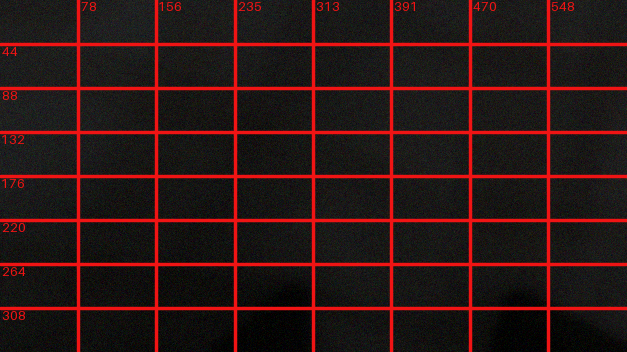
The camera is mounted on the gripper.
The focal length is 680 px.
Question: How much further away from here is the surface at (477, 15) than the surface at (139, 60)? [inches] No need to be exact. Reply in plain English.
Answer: The gap is 1 inch.

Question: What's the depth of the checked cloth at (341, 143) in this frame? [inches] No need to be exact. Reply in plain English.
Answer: I'd estimate 4 inches.

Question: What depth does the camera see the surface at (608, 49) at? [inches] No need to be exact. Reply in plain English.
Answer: Its depth is about 5 inches.

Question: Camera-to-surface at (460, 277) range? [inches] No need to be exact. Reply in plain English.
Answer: Depth: 4 inches.

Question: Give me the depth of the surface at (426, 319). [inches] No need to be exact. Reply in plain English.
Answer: About 4 inches.

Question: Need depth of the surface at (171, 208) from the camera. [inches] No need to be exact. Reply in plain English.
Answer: Approximately 4 inches.

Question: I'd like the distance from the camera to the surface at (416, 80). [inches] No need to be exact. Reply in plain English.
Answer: Somewhere near 4 inches.

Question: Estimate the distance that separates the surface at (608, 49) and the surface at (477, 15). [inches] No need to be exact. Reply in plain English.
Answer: About 1 inch, straight-line.

